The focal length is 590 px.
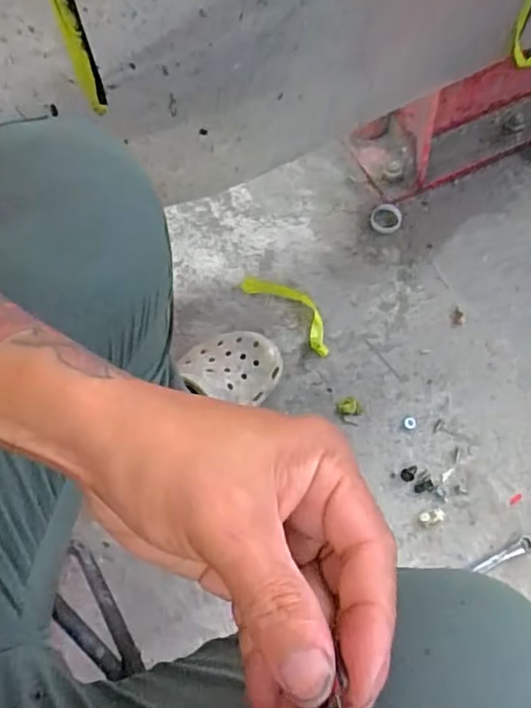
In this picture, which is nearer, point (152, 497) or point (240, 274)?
point (152, 497)

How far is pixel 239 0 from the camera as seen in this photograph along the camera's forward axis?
49.1cm

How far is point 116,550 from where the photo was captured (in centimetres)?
67.2

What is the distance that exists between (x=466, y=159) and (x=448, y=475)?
0.475 m

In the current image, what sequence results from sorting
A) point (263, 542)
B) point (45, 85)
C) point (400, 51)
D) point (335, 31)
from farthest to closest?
point (400, 51) → point (335, 31) → point (45, 85) → point (263, 542)

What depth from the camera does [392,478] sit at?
0.711 m

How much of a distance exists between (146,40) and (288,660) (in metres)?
0.475

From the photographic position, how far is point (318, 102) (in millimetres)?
640

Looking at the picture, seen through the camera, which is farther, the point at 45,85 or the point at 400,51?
the point at 400,51

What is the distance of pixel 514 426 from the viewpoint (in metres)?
0.741

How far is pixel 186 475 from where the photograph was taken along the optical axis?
185mm

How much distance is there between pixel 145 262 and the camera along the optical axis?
0.341 metres

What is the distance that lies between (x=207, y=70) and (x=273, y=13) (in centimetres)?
7.5

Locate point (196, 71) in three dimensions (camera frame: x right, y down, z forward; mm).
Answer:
(-60, -246, 526)

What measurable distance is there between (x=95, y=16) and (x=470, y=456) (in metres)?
0.603

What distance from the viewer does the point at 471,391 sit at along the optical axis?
29.86 inches

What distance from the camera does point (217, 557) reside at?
0.177 m

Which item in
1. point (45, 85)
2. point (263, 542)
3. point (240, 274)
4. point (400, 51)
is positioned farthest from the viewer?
point (240, 274)

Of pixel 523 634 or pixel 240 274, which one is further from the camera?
pixel 240 274

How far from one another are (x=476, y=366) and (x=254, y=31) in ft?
1.591

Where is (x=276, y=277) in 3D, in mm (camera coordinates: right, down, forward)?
(15, -105, 823)

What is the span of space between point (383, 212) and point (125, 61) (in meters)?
0.469

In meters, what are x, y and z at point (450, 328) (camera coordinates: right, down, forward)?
(0.251, -0.033, 0.798)
